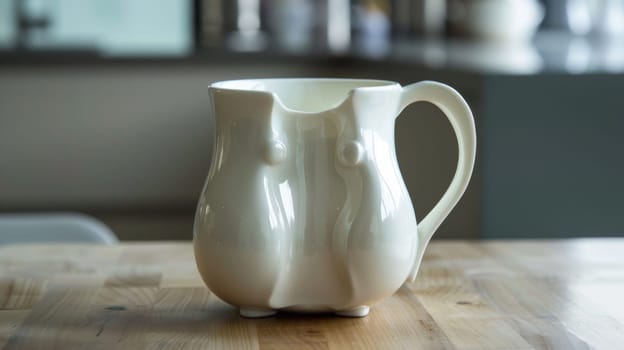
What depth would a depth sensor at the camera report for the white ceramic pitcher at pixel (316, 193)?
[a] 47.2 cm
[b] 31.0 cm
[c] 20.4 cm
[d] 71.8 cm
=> [d]
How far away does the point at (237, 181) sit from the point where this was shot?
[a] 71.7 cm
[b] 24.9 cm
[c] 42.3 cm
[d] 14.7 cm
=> [a]
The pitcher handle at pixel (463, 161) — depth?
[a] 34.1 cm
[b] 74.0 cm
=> [b]
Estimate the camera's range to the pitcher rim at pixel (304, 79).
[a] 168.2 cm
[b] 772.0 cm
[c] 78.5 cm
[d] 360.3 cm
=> [c]
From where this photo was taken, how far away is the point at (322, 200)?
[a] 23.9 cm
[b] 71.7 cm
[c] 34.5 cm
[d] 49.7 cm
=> [b]
